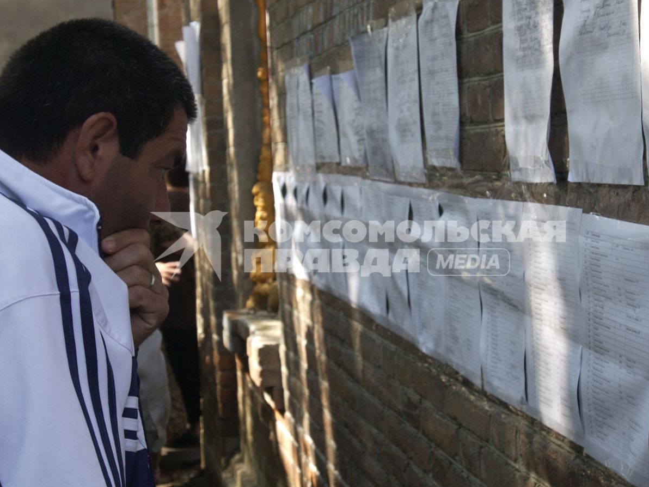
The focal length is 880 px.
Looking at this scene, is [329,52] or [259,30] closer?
[329,52]

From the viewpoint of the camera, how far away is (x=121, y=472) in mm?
1341

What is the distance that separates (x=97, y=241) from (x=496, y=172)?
3.01 ft

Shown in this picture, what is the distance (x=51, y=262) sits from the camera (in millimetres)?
1311

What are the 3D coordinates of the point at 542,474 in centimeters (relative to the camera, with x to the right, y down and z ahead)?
(46, 49, 185)

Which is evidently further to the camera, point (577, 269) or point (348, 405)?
point (348, 405)

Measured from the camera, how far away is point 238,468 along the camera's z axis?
18.2 ft

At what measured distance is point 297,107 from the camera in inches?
149

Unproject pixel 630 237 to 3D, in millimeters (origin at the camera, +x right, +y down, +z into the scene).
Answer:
(519, -11, 1480)

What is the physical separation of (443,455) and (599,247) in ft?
3.32

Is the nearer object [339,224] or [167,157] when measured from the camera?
[167,157]

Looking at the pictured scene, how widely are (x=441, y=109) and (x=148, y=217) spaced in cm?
87

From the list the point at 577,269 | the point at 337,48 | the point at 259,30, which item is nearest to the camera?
the point at 577,269

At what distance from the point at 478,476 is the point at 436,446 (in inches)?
11.1

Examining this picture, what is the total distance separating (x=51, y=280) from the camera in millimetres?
1291

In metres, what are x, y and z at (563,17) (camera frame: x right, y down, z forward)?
(0.46, -0.43, 1.67)

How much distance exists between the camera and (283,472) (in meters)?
4.44

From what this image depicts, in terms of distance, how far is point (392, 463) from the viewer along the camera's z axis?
9.33ft

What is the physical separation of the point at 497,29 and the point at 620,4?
51 centimetres

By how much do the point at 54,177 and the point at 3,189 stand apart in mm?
141

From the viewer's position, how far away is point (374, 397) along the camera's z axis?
2999 millimetres

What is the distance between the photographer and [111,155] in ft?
5.40

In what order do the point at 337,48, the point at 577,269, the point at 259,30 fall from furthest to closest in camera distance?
1. the point at 259,30
2. the point at 337,48
3. the point at 577,269
